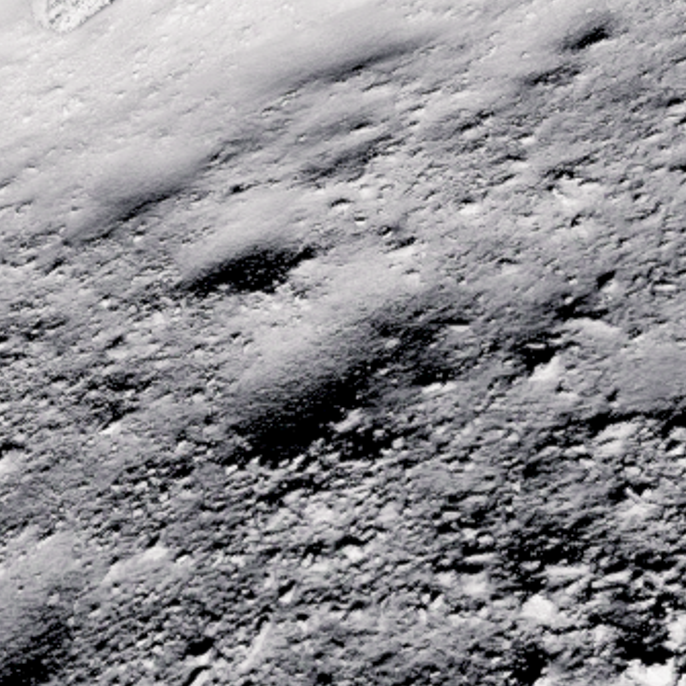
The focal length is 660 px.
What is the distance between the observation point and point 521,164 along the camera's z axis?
3.26m

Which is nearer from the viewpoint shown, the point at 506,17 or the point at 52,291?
the point at 52,291

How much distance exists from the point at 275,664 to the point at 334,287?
1678 mm

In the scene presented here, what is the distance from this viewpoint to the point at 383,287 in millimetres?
2921

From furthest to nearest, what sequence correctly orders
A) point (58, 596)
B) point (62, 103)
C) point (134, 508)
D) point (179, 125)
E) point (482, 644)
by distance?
point (62, 103) > point (179, 125) > point (134, 508) > point (58, 596) > point (482, 644)

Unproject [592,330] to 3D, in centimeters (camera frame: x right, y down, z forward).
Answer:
(89, -3, 244)

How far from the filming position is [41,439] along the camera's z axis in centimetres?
281

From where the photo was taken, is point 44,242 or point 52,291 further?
point 44,242

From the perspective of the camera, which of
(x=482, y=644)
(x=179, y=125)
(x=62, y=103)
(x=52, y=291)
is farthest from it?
(x=62, y=103)

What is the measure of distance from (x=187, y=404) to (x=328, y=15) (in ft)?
11.6

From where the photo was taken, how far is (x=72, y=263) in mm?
3739

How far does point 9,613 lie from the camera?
2.19 meters

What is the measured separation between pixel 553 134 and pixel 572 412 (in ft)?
5.59

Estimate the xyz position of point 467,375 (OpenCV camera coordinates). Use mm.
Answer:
(448, 132, 2441)

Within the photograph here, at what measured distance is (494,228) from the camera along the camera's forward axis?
118 inches

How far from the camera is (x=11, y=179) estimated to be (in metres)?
4.79

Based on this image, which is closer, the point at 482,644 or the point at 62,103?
the point at 482,644

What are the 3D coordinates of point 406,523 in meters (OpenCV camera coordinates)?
(0.20, 0.58, 2.05)

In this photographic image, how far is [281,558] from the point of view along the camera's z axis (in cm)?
207

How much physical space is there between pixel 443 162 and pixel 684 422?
187 cm

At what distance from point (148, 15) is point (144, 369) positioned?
4017mm

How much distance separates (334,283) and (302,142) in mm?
1313

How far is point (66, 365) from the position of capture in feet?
10.2
